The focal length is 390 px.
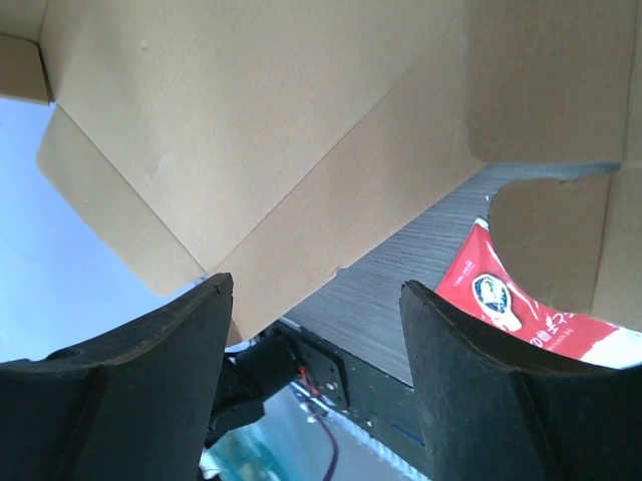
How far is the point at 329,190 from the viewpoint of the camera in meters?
0.225

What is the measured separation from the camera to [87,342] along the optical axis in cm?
8.6

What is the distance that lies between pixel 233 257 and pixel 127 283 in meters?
0.450

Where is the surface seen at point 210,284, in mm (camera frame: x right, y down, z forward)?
(-38, 15, 134)

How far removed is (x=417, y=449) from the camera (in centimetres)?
35.4

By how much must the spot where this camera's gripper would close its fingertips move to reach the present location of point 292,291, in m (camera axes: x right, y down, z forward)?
(-0.017, 0.016, 0.111)

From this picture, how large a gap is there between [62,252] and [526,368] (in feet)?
2.189

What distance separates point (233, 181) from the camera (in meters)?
0.258

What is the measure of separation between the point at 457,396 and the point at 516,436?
0.025 meters

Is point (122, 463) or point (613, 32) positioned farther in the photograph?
point (613, 32)

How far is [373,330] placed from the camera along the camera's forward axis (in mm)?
334

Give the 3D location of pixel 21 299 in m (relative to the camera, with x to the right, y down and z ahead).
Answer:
(-0.434, 0.085, 0.560)

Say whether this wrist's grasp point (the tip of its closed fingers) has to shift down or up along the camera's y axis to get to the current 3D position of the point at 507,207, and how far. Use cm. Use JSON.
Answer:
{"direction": "up", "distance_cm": 3.0}

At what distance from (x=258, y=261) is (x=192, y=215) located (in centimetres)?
6.3

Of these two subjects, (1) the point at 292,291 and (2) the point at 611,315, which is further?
(1) the point at 292,291

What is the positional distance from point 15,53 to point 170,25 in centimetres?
13.7

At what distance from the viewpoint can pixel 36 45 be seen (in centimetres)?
29.3

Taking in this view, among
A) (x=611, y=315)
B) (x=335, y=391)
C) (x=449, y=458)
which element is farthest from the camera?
(x=335, y=391)

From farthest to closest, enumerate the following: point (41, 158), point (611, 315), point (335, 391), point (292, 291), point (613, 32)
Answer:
point (335, 391)
point (41, 158)
point (292, 291)
point (611, 315)
point (613, 32)

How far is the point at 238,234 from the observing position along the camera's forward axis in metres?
0.275

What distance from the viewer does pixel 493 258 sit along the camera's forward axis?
8.28 inches

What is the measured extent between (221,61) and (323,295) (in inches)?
8.79

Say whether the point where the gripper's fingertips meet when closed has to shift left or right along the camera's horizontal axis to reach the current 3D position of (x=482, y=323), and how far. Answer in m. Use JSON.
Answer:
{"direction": "right", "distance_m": 0.044}

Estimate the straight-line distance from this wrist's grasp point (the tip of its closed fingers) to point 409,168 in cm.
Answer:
8.5

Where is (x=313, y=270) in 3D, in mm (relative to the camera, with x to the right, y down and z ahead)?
(-6, 19, 247)

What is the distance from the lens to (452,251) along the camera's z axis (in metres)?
0.233

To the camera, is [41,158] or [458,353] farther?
[41,158]
